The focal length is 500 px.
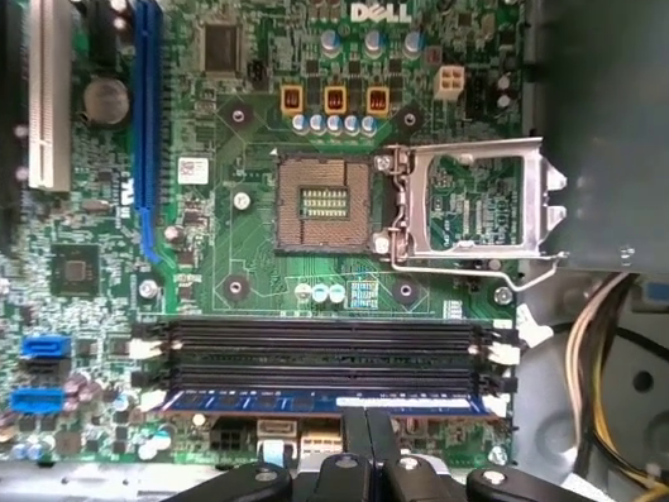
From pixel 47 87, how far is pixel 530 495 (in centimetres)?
22.7

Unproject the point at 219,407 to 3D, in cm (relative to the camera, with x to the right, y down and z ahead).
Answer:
(-4.7, 6.5, 20.3)

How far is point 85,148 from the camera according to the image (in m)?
0.221

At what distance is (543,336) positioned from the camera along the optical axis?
0.220 m

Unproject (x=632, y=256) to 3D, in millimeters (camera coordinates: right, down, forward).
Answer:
(91, 2, 152)

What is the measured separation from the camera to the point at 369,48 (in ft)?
0.706

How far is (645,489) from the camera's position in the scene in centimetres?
20.0

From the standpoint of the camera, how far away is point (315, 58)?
221mm

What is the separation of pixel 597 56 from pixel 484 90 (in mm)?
51

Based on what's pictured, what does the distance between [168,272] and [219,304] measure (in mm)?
27

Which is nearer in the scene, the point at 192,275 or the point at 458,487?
the point at 458,487

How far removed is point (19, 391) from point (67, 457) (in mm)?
37

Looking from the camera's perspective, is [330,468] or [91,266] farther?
[91,266]

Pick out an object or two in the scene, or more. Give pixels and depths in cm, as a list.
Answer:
- green motherboard [243,234]: 22.1 cm
- ram [324,401]: 20.3 cm

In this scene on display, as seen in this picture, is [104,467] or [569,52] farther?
[104,467]

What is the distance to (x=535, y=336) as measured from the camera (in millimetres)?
220

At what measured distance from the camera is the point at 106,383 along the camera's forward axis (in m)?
0.221

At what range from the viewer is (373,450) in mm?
127
